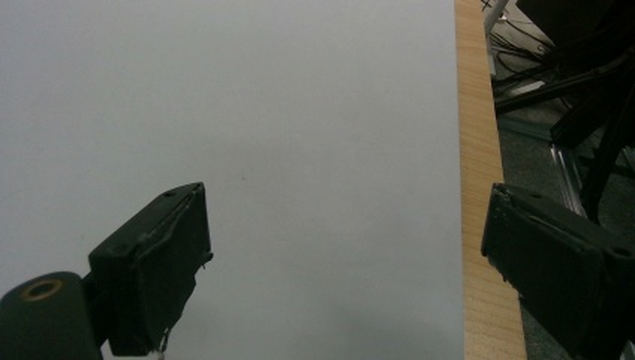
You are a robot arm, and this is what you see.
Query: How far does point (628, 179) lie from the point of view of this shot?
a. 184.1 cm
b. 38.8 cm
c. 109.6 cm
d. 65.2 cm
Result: c. 109.6 cm
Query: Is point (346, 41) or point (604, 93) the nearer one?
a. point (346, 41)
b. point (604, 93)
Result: a. point (346, 41)
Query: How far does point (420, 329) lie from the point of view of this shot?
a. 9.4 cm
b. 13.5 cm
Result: b. 13.5 cm
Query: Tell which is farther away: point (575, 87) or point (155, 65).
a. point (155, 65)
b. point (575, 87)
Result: b. point (575, 87)
